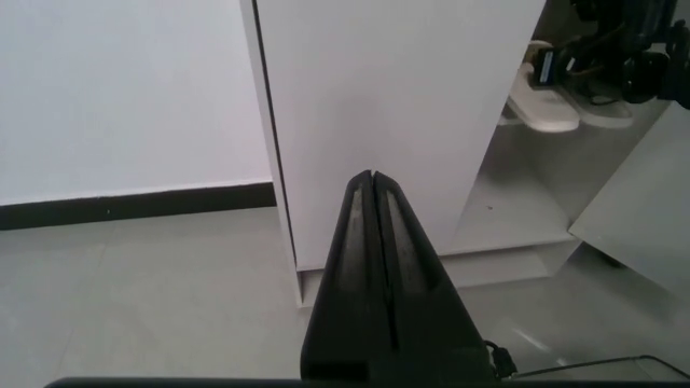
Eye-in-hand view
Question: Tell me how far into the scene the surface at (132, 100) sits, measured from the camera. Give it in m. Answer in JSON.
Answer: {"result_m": 0.475}

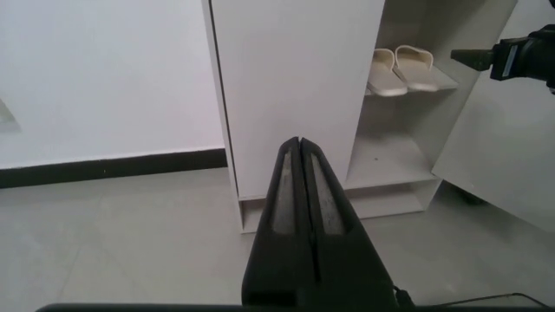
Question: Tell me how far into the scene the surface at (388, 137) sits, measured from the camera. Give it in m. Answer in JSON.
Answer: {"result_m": 0.613}

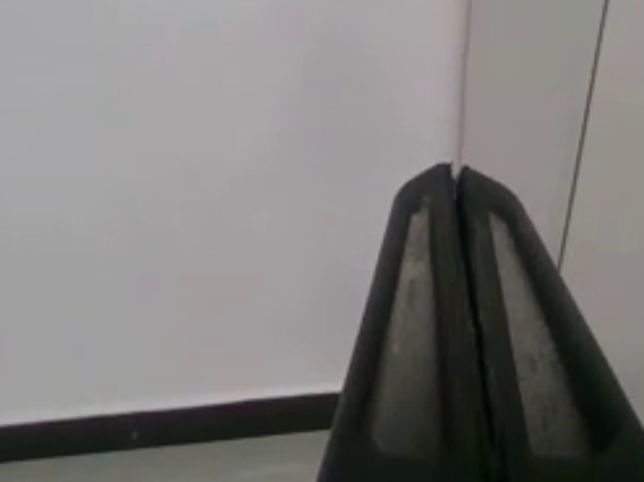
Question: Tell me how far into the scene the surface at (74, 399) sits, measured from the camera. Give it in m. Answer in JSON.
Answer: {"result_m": 0.829}

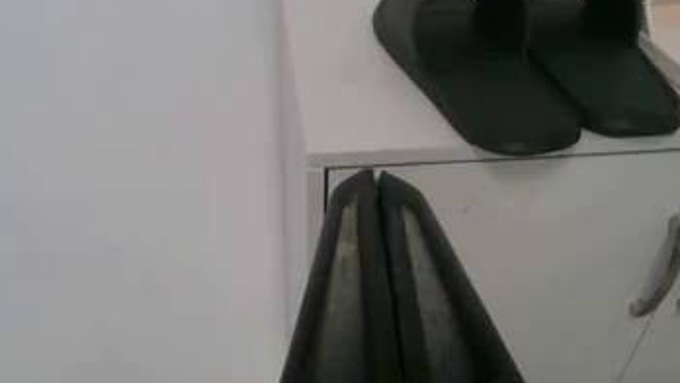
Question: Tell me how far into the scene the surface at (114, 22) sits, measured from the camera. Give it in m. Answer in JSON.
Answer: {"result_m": 0.467}

